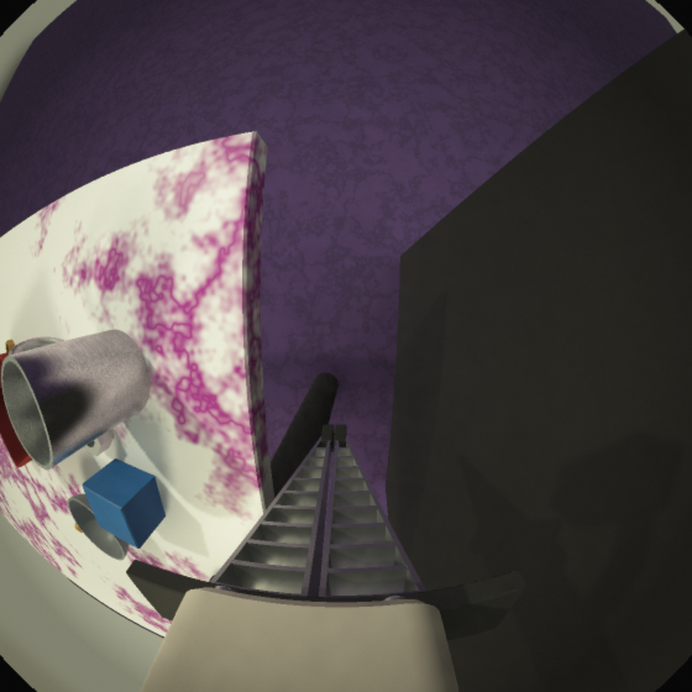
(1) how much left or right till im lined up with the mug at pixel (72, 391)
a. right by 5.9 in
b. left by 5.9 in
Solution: b
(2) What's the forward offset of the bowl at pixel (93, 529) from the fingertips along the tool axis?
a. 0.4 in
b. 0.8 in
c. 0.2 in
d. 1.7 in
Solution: b
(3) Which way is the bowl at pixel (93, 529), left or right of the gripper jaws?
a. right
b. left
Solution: b
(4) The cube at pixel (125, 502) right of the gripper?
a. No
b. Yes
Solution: a
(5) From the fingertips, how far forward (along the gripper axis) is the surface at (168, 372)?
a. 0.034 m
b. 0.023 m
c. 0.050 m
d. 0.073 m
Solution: a
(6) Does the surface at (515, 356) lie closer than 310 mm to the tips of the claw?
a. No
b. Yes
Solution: b
